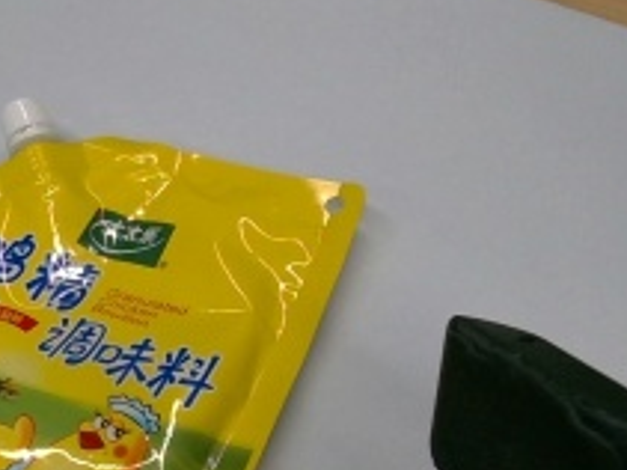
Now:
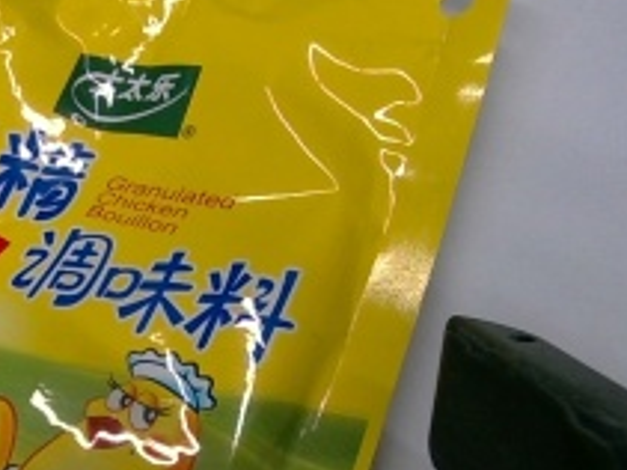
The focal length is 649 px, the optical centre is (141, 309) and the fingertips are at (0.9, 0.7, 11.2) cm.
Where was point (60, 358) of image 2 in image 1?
[66, 395]
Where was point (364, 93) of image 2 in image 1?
[274, 253]
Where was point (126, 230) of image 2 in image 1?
[116, 322]
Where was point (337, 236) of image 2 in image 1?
[247, 338]
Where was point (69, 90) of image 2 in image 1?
[88, 230]
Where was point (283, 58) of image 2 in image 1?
[227, 225]
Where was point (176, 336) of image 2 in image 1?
[140, 388]
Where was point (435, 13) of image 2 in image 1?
[320, 209]
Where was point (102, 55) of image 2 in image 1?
[112, 210]
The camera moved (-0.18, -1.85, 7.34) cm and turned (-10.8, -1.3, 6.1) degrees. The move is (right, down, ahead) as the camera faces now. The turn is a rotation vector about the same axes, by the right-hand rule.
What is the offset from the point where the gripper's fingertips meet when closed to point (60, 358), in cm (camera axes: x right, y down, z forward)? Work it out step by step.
Same point in image 1: (66, 395)
Lens distortion: small
Corrected for the turn = (66, 395) rotated by (10.8, 1.3, -6.1) degrees = (84, 279)
Disparity in y = 279 - 358 = -79 px
Pixels from centre = 279 - 309 = -30 px
Depth = (focal length · move down - pixels from centre · move ahead) / disparity = (649 · (-1.85) - (-30) · 7.34) / (-79) = (-1200.65 - (-220.2)) / (-79) = -980.45 / (-79) = 12.4 cm
Right of the camera = (x - centre x) · depth / focal length = (60 - 141) · 12.4 / 649 = -1.5 cm
Down from the camera = (y - centre y) · depth / focal length = (358 - 309) · 12.4 / 649 = 0.9 cm
Offset = (right, down, depth) - fingertips = (-1.5, 0.9, 12.4) - (0.9, 0.7, 11.2) = (-2.4, 0.2, 1.2) cm
Would closing now pinch that exact spot? maybe
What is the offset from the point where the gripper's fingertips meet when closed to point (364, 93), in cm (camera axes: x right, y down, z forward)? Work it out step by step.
Same point in image 1: (274, 253)
Lens distortion: small
Corrected for the turn = (274, 253) rotated by (10.8, 1.3, -6.1) degrees = (281, 110)
Disparity in x = 281 - 364 = -83 px
Pixels from centre = 281 - 141 = 140 px
Depth = (focal length · move right - pixels from centre · move ahead) / disparity = (649 · (-0.18) - 140 · 7.34) / (-83) = (-116.82 - 1027.6) / (-83) = -1144.42 / (-83) = 13.8 cm
Right of the camera = (x - centre x) · depth / focal length = (364 - 141) · 13.8 / 649 = 4.7 cm
Down from the camera = (y - centre y) · depth / focal length = (93 - 309) · 13.8 / 649 = -4.6 cm
Offset = (right, down, depth) - fingertips = (4.7, -4.6, 13.8) - (0.9, 0.7, 11.2) = (3.8, -5.3, 2.6) cm
Would closing now pinch that exact spot? no
